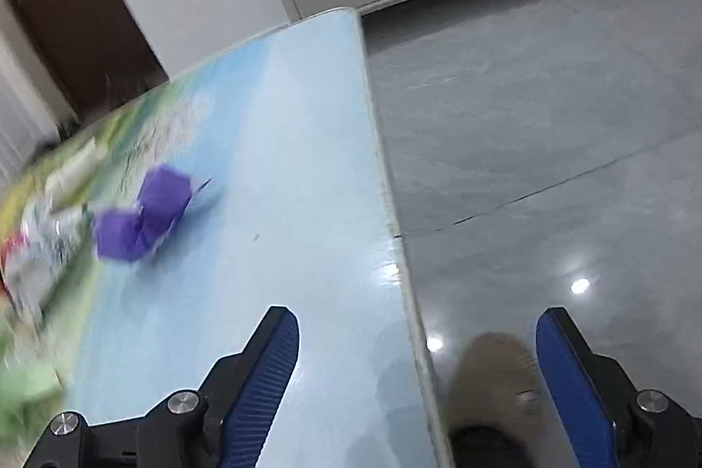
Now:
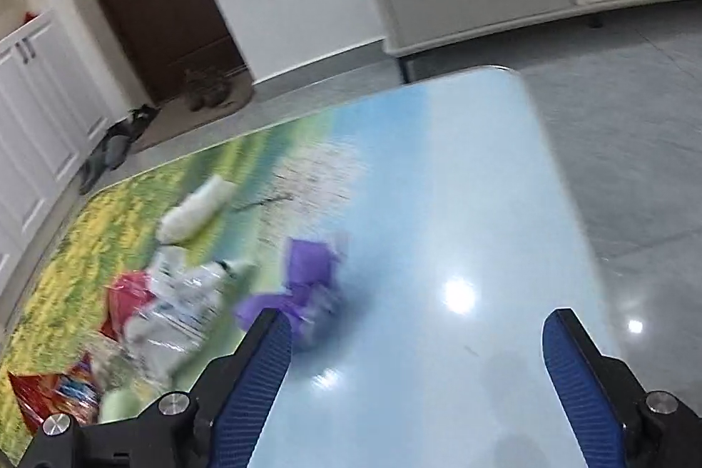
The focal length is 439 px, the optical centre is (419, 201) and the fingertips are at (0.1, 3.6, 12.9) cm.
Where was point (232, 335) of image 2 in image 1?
[90, 266]
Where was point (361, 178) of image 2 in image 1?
[205, 119]
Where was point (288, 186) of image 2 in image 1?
[148, 138]
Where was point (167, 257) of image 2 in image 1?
[36, 205]
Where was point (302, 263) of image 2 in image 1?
[143, 192]
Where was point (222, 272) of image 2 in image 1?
[81, 213]
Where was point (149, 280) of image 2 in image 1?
[22, 228]
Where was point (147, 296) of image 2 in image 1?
[20, 241]
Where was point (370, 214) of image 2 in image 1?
[205, 145]
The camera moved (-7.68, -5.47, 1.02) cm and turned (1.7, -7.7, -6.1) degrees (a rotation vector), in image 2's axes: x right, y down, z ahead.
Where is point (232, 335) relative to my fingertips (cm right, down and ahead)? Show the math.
In image 1: (90, 266)
Lens distortion: too large to triangulate
Estimated depth ≈ 24.8 cm
Right of the camera ≈ -11.7 cm
Down from the camera ≈ 8.4 cm
Offset = (right, down, depth) - fingertips = (-11.7, 8.4, 24.8) - (0.1, 3.6, 12.9) = (-11.8, 4.8, 11.9) cm
Is that point where the fingertips would close? no
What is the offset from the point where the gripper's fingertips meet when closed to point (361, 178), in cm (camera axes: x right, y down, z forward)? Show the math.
In image 1: (205, 119)
Lens distortion: too large to triangulate
Estimated depth ≈ 32.7 cm
Right of the camera = (x - centre x) × depth / focal length = (361 - 419) × 32.7 / 439 = -4.3 cm
Down from the camera = (y - centre y) × depth / focal length = (178 - 201) × 32.7 / 439 = -1.7 cm
Offset = (right, down, depth) - fingertips = (-4.3, -1.7, 32.7) - (0.1, 3.6, 12.9) = (-4.4, -5.3, 19.8) cm
Is that point where the fingertips would close? no
